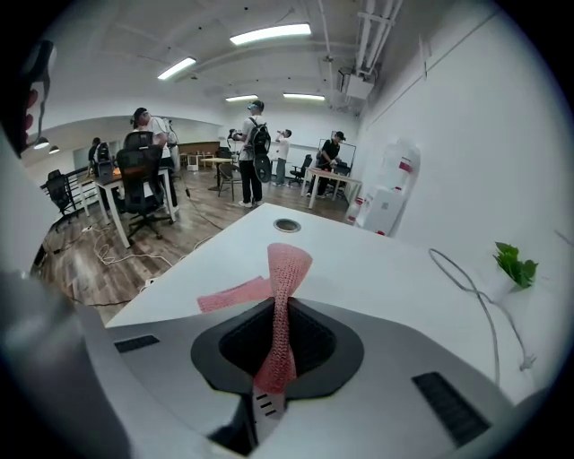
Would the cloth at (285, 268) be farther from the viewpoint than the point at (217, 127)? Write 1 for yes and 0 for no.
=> 0
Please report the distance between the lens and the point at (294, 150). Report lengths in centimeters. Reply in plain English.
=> The camera sees the point at (294, 150) at a depth of 449.8 centimeters.
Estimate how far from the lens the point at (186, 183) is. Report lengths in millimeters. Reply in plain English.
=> The camera is separated from the point at (186, 183) by 3260 millimeters.
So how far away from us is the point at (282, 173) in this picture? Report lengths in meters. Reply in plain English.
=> The z-distance from the camera to the point at (282, 173) is 3.819 meters.
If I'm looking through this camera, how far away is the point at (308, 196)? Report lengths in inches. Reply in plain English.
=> The range from the camera to the point at (308, 196) is 136.0 inches.
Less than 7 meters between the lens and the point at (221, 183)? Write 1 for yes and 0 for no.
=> 1
